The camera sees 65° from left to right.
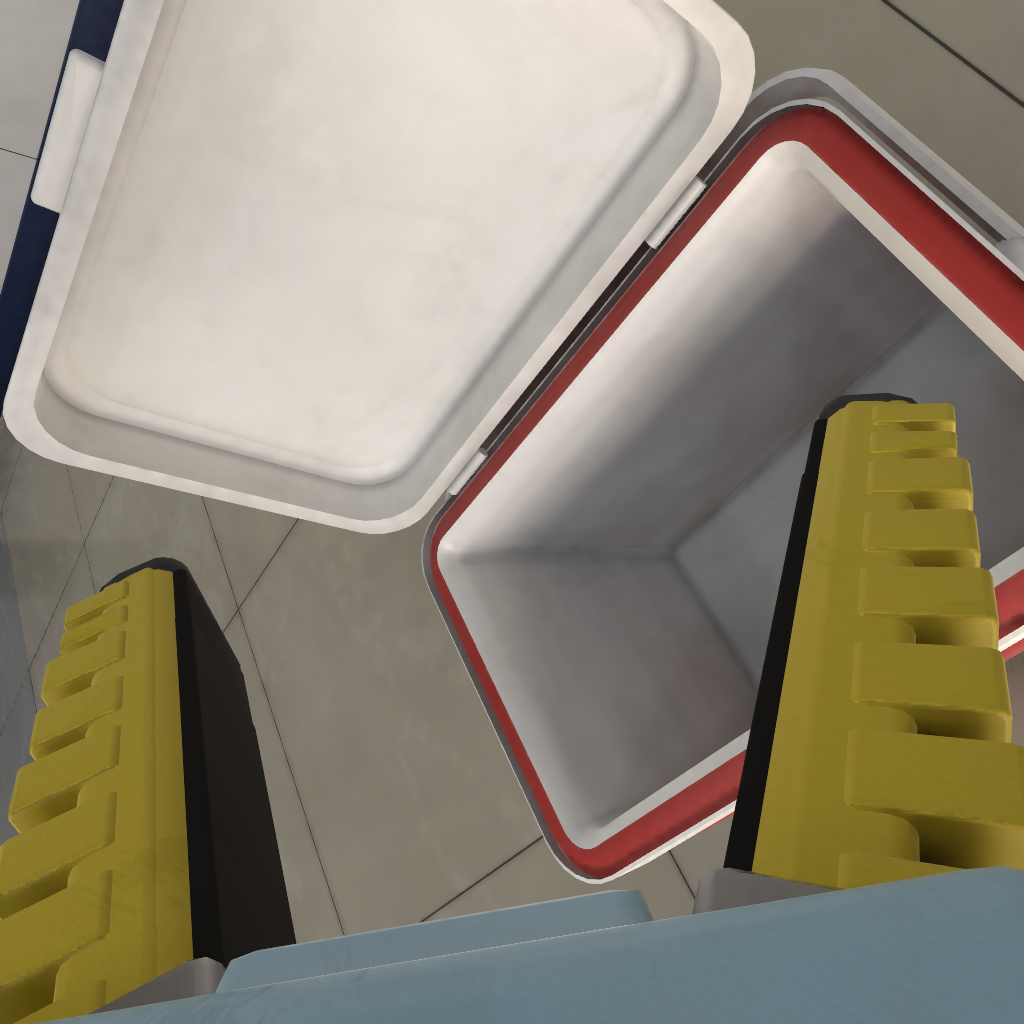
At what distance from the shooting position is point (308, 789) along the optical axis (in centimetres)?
120.9

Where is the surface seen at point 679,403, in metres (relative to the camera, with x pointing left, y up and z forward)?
(-0.110, 0.071, 0.524)

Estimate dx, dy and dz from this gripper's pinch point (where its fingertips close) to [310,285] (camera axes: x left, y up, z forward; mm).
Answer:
(111, 133, 304)

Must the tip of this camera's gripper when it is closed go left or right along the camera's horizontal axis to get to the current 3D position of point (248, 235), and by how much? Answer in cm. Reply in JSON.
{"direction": "left", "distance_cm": 13.6}

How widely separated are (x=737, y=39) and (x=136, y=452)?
38.6 centimetres

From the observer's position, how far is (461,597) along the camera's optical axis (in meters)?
0.539

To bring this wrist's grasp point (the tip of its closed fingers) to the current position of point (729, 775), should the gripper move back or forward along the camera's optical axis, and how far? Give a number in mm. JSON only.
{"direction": "forward", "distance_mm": 249}

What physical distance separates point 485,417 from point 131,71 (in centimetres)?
25.5

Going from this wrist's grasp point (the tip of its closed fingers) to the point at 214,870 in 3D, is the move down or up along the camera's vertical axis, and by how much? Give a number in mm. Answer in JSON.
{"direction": "down", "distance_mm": 28}

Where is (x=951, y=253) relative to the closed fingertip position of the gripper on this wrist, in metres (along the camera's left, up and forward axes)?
(-0.180, 0.112, 0.183)

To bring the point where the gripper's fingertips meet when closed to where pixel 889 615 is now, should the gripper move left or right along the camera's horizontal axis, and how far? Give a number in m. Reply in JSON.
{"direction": "right", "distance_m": 0.039}

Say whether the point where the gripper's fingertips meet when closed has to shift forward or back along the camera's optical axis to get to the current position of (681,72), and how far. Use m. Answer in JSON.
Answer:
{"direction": "forward", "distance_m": 0.260}

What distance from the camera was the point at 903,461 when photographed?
4.05 inches

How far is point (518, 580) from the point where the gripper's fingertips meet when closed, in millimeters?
440

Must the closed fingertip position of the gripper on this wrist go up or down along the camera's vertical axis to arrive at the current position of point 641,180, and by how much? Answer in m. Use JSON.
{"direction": "up", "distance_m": 0.183}

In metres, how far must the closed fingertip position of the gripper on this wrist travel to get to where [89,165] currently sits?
0.305

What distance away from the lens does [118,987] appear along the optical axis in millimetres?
66

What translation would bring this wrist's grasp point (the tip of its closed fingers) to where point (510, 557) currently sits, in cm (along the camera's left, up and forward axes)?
(0.0, -2.7, 44.9)

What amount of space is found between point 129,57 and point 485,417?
259mm

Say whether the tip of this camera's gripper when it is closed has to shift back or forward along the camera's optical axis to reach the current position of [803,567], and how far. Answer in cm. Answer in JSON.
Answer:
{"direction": "back", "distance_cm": 4.7}
